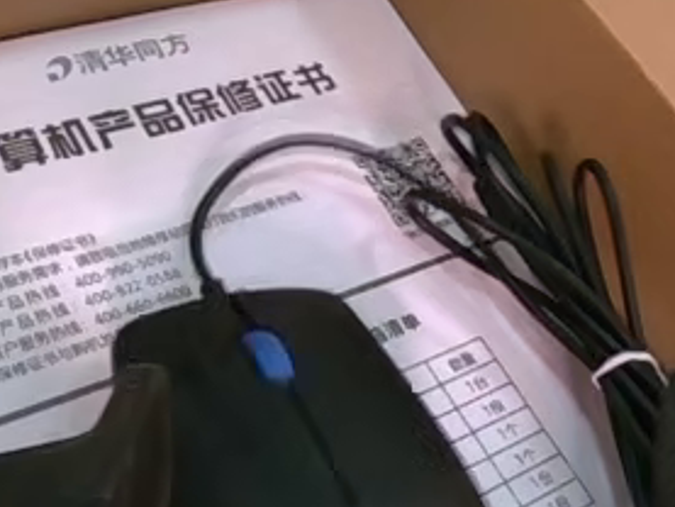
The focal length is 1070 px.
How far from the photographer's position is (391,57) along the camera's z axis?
29.6cm

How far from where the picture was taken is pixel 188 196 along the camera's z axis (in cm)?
25.0

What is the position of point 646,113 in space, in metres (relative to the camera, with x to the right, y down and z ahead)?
(0.070, -0.031, 0.243)

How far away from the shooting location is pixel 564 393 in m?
0.244

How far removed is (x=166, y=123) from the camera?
0.261m

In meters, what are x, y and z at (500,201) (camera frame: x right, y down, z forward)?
(0.040, -0.012, 0.261)

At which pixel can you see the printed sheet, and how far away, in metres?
(127, 162), 0.251 metres

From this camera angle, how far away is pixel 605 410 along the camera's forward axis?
239 mm

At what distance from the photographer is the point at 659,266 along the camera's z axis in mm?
248

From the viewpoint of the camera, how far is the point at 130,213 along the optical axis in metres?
0.243

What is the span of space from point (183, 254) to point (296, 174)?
3.8 cm

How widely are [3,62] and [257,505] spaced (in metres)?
0.134

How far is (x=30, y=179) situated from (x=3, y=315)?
36 mm

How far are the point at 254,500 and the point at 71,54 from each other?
13.3 cm

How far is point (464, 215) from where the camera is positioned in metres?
0.256
